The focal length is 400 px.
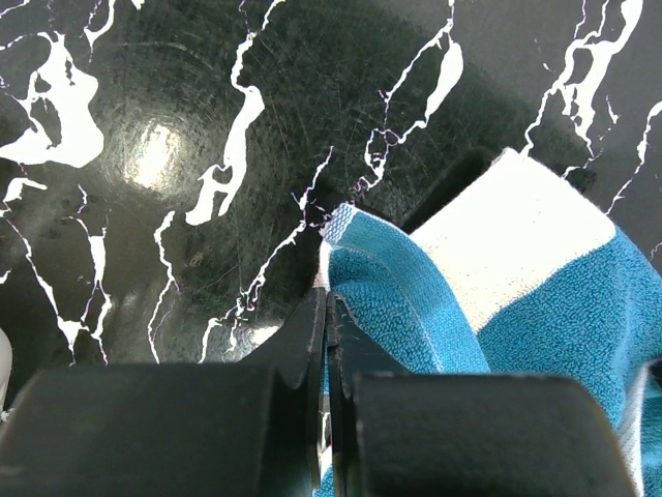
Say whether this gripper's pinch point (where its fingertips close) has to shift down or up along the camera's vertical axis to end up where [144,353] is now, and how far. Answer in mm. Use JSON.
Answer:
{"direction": "down", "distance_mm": 20}

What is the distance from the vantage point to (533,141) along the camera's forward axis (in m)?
0.157

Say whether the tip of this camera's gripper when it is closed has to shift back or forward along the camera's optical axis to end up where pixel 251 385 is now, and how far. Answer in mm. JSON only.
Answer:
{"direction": "back", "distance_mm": 114}

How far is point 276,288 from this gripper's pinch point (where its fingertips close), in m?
0.022

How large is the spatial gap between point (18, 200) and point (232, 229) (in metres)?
0.070

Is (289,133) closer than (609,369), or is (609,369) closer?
(289,133)

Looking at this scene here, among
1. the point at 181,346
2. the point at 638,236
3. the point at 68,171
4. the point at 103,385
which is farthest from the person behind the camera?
the point at 638,236

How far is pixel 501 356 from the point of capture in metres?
0.169

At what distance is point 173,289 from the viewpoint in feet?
0.491

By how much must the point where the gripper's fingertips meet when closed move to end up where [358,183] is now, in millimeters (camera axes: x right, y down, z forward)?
(12, -45, 1)

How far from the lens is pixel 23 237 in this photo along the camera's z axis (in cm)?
13.6

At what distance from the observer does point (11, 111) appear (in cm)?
12.6

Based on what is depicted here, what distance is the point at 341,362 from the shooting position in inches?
3.22

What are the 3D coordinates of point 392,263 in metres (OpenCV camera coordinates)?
(0.022, 0.004, 0.148)

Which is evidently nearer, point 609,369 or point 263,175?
point 263,175

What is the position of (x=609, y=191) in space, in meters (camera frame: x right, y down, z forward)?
(0.117, -0.026, 0.169)

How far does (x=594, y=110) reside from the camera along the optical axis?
6.21 inches

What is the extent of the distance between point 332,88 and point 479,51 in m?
0.055

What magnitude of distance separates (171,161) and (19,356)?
3.65 inches

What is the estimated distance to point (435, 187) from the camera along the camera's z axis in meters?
0.156

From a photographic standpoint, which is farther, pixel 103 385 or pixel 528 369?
pixel 528 369

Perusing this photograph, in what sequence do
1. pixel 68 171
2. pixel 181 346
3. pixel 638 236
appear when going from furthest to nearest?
pixel 638 236 > pixel 181 346 > pixel 68 171

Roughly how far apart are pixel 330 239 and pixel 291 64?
0.062 meters

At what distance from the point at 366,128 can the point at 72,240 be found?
111 mm

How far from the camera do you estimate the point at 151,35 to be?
126 millimetres

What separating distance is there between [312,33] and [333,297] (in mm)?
88

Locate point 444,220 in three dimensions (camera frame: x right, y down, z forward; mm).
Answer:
(43, -12, 155)
